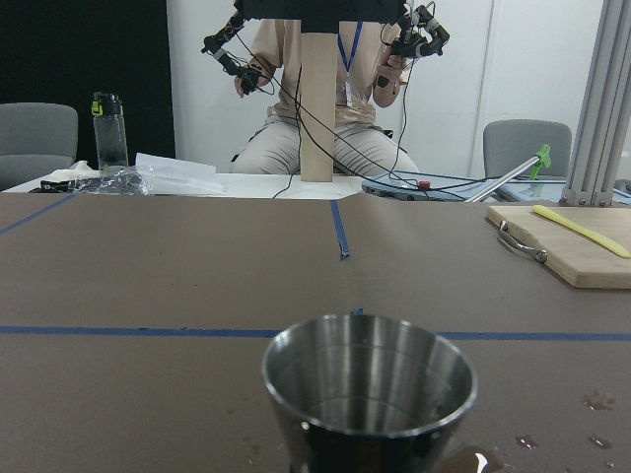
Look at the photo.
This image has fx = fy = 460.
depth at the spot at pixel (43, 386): 28.0 cm
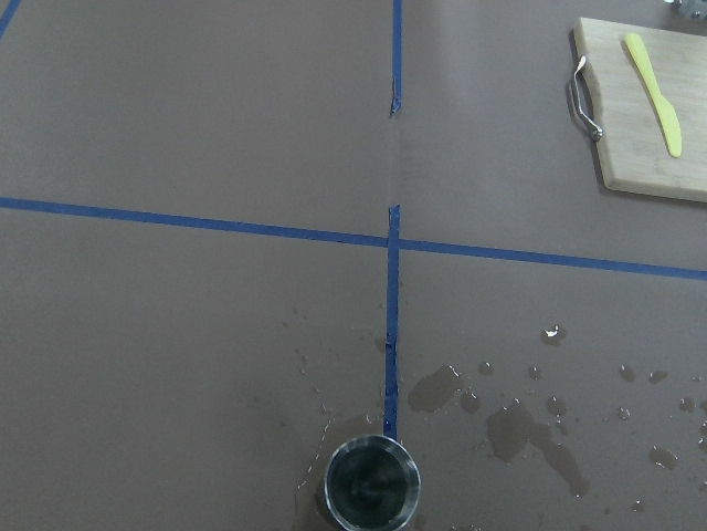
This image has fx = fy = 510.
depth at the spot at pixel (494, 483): 37.1 cm
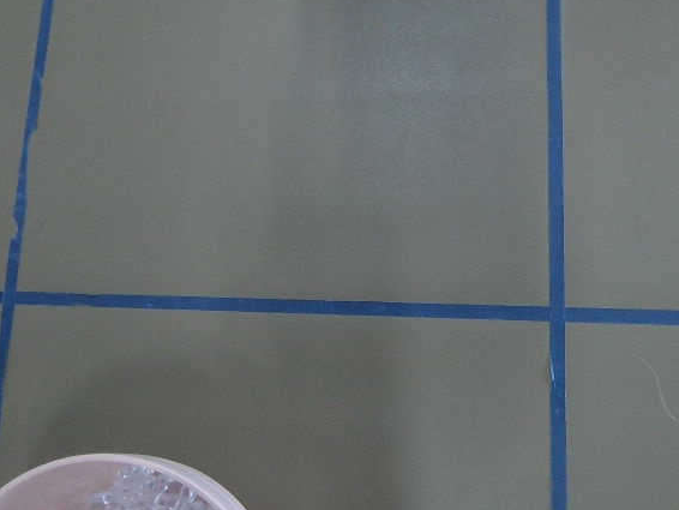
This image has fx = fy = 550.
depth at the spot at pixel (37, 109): 45.0 cm
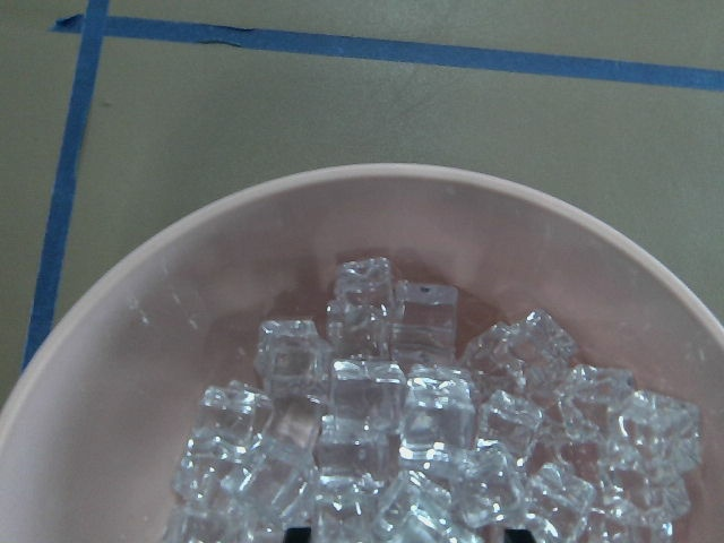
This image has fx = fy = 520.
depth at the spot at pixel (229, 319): 17.6 cm
